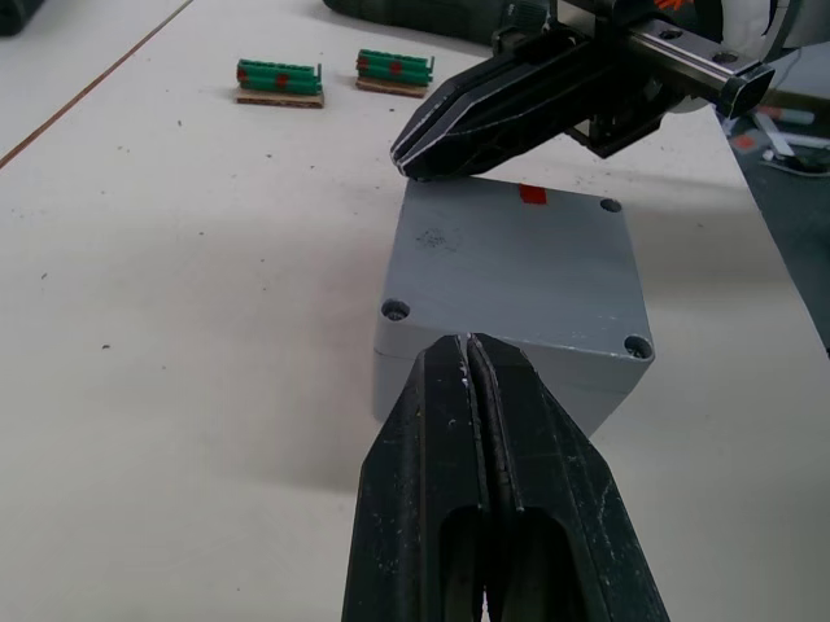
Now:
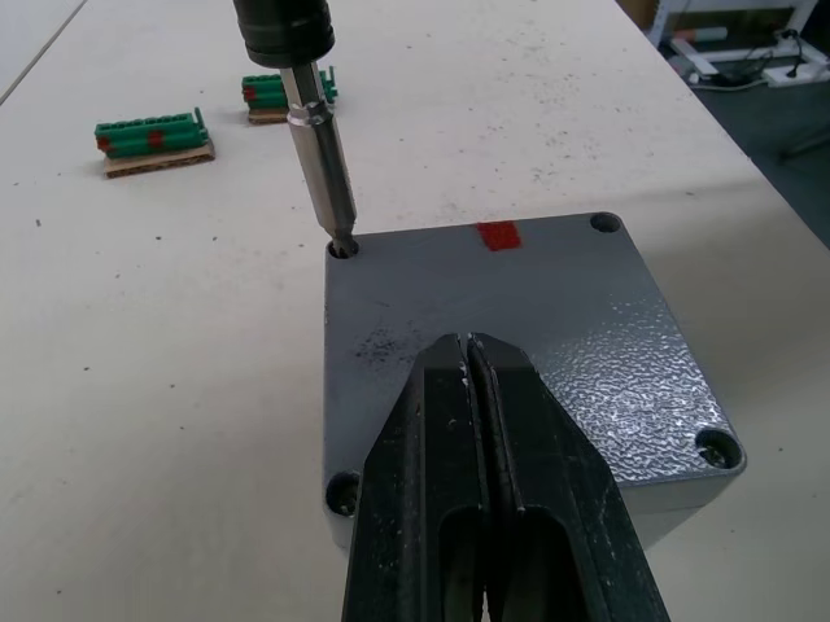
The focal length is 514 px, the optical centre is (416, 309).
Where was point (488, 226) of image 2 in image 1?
[526, 188]
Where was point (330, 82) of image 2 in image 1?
[428, 69]
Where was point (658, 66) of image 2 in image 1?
[709, 121]
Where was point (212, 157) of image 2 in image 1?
[321, 106]
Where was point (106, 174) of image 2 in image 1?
[237, 99]
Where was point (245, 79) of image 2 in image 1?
[362, 51]
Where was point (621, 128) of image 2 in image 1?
[660, 163]
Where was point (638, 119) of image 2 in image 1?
[677, 160]
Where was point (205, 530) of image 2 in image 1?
[268, 357]
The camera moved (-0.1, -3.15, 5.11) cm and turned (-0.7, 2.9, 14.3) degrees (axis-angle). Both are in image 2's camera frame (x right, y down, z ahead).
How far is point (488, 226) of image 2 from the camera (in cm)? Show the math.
Same point in image 1: (526, 188)
Lens distortion: small
With the camera's turn undone = (526, 188) rotated by (0.7, -2.9, -14.3) degrees = (466, 162)
Shift in y = 162 - 226 = -64 px
Pixels from centre = 162 - 309 = -147 px
Depth = (focal length * move down - pixels from centre * move ahead) / shift = (514 * (-3.15) - (-147) * 5.11) / (-64) = (-1619.1 - (-751.17)) / (-64) = -867.93 / (-64) = 13.6 cm
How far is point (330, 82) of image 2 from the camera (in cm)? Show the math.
Same point in image 1: (428, 69)
Lens distortion: small
With the camera's turn undone = (428, 69) rotated by (0.7, -2.9, -14.3) degrees = (341, 68)
Shift in y = 68 - 82 = -14 px
Pixels from centre = 68 - 309 = -241 px
Depth = (focal length * move down - pixels from centre * move ahead) / shift = (514 * (-3.15) - (-241) * 5.11) / (-14) = (-1619.1 - (-1231.51)) / (-14) = -387.59 / (-14) = 27.7 cm
